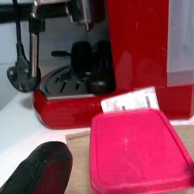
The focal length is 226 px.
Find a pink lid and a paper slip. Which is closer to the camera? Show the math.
Pink lid: pixel (139, 164), depth ≈ 13.7 cm
Paper slip: pixel (131, 100), depth ≈ 28.7 cm
Compare the depths: 13.7 < 28.7
Closer to the camera: pink lid
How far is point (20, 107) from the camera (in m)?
0.386
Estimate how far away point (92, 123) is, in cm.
18.2
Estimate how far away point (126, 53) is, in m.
0.267
